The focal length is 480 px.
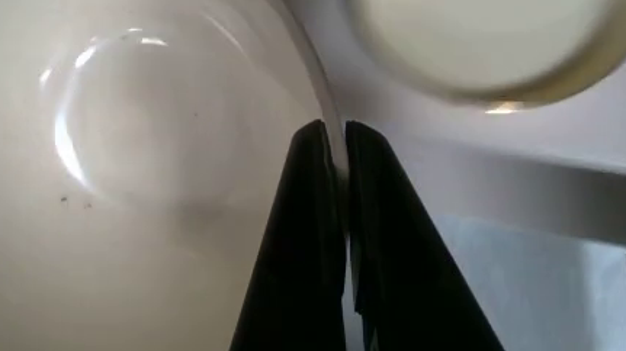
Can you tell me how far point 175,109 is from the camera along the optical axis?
182 mm

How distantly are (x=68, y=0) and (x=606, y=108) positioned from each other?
10.49 inches

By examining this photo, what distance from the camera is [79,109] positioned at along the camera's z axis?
0.612 feet

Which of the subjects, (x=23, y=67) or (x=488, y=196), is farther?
(x=488, y=196)

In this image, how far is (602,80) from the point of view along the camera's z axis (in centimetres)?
26.1

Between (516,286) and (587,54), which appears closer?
(587,54)

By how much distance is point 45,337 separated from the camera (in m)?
0.169

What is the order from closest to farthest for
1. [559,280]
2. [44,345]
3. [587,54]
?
[44,345], [587,54], [559,280]

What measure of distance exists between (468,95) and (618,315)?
1.497 feet

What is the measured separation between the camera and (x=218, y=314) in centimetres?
17.2

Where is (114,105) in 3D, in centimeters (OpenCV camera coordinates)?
(-7.8, -2.8, 18.5)

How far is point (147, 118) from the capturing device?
0.605ft

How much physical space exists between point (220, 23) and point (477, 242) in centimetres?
52.8

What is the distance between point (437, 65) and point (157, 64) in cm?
17.4

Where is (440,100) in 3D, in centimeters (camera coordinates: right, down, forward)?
(7.6, -4.4, 28.2)

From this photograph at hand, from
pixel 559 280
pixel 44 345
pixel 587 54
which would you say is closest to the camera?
pixel 44 345

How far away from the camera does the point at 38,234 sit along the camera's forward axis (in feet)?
0.592

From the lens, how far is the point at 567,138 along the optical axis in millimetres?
263

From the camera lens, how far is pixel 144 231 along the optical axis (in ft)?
0.627

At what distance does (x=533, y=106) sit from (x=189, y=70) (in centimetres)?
19.3

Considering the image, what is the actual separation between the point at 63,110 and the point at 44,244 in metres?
0.052

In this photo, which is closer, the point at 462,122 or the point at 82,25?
the point at 82,25

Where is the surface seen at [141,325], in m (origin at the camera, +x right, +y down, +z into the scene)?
(-0.063, 0.055, 0.178)
